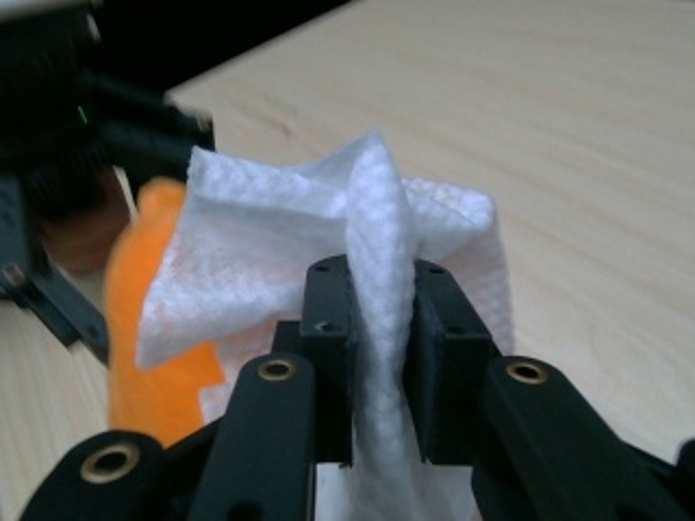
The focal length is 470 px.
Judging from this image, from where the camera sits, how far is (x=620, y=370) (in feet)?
0.642

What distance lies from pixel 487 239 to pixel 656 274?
0.158 metres

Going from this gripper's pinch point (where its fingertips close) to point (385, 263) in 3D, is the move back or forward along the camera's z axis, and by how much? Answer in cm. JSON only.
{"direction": "back", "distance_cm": 2.5}

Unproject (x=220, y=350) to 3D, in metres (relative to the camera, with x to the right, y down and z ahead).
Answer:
(-0.029, 0.020, 0.106)

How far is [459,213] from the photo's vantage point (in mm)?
105

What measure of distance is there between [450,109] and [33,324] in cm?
32.4

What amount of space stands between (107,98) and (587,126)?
286 mm

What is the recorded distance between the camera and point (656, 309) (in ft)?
0.698

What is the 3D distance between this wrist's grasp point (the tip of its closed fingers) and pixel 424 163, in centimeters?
22.5

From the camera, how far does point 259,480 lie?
4.8cm

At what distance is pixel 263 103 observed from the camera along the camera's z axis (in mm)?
437

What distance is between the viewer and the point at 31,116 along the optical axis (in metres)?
0.179

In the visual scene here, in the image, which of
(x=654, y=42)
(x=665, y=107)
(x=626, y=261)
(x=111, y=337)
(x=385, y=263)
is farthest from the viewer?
(x=654, y=42)

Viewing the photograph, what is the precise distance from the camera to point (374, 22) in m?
0.525

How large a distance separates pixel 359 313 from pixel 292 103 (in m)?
0.374

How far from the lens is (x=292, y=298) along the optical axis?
10.0cm

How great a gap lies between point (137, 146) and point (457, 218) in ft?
0.482

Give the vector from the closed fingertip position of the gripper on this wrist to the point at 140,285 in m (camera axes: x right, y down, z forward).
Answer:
(-0.055, 0.000, 0.001)

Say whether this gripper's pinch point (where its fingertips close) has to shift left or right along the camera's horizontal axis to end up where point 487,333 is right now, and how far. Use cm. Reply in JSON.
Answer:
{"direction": "right", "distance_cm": 1.7}

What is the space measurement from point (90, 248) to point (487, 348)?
0.211m

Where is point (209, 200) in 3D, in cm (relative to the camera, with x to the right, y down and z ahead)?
(-2.8, -1.2, 9.5)

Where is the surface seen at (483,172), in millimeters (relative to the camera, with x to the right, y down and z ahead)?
(86, -56, 303)

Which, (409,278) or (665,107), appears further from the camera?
(665,107)

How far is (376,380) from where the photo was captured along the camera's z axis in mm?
84

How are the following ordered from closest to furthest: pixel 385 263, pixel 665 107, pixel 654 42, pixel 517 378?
pixel 517 378 → pixel 385 263 → pixel 665 107 → pixel 654 42

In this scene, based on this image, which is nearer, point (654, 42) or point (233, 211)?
point (233, 211)
